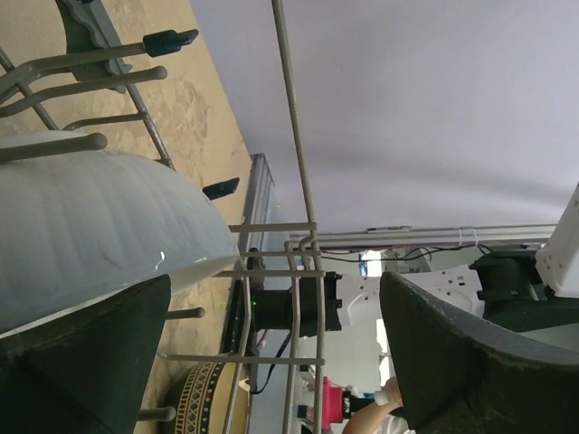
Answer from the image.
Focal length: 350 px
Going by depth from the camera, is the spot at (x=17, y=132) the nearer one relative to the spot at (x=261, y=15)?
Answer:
yes
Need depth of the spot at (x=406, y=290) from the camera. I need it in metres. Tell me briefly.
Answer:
Depth: 0.116 meters.
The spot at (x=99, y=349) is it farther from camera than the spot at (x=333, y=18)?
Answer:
no
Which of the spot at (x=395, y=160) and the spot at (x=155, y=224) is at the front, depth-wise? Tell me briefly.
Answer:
The spot at (x=155, y=224), by the look of it.
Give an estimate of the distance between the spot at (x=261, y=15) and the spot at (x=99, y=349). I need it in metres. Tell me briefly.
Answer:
About 0.497 meters.
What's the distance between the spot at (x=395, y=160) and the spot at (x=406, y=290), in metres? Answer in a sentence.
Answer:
I get 0.608 meters.
